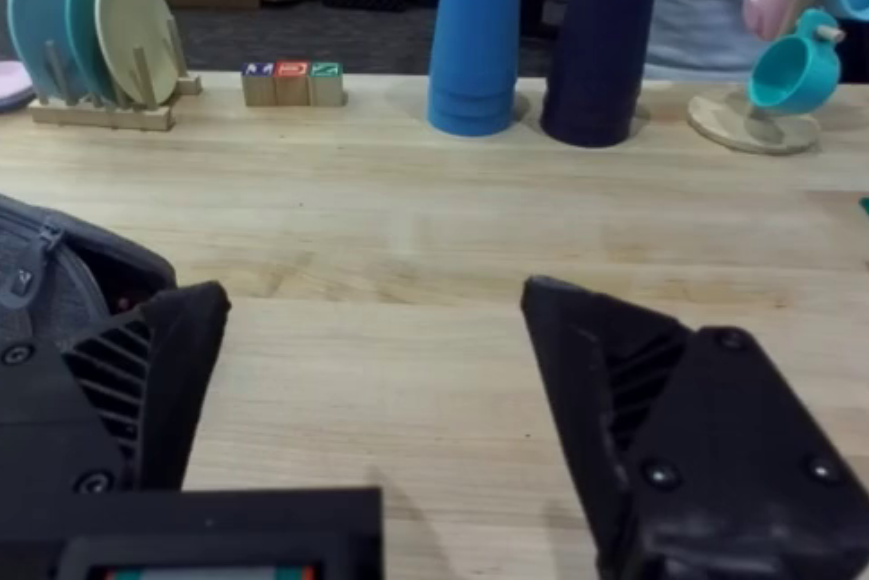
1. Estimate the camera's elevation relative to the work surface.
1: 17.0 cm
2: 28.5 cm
2: 28.5 cm
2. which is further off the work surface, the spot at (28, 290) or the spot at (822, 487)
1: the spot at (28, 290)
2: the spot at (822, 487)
2: the spot at (822, 487)
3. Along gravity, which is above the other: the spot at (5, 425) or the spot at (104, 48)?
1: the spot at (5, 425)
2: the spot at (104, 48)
1: the spot at (5, 425)
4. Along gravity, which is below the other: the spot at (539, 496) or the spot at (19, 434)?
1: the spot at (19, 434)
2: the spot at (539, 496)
2: the spot at (539, 496)
